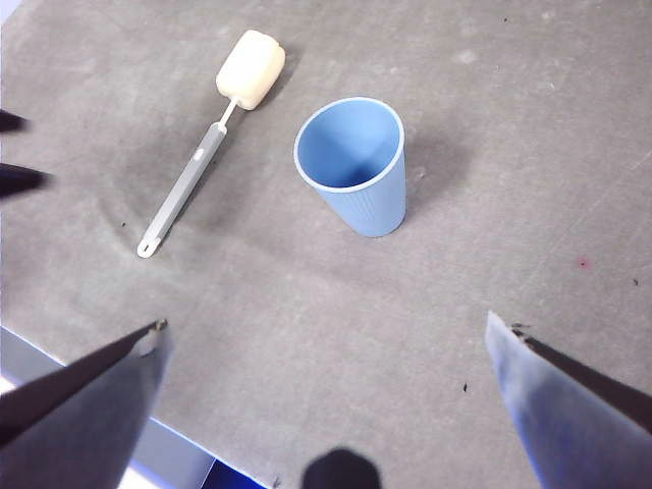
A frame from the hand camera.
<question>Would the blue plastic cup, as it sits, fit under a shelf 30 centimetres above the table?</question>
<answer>Yep.</answer>
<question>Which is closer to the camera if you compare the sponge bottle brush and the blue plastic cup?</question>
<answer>blue plastic cup</answer>
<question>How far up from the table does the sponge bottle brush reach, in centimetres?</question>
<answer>5.0</answer>
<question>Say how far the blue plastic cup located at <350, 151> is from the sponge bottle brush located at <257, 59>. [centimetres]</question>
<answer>17.9</answer>
